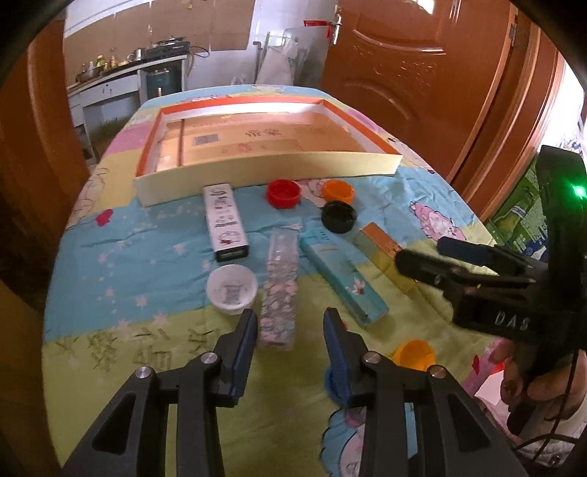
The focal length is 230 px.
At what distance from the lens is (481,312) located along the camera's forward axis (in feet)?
0.256

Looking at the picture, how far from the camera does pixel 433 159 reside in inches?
21.28

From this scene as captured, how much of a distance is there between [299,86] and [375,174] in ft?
5.223

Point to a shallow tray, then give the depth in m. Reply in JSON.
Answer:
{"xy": [264, 167], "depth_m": 0.195}

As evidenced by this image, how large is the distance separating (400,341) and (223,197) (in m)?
0.176

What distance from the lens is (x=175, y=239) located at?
0.515 feet

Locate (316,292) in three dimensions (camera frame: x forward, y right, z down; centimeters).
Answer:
(15.1, 1.7, 2.4)

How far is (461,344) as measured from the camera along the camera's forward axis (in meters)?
0.135

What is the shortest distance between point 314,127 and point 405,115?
1.654 feet

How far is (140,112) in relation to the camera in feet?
1.149

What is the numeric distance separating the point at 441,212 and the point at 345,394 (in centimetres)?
26.9

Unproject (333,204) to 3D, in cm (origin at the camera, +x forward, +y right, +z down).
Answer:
(19.0, 3.6, -4.5)

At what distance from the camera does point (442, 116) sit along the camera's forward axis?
1.474 feet

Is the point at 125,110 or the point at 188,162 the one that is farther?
the point at 125,110

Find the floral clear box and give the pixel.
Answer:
[278, 289]

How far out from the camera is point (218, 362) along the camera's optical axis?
0.070 metres

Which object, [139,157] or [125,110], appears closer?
[139,157]

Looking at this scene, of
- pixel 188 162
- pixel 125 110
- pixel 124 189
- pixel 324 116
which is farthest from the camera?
pixel 125 110

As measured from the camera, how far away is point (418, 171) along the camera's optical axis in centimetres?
29.8
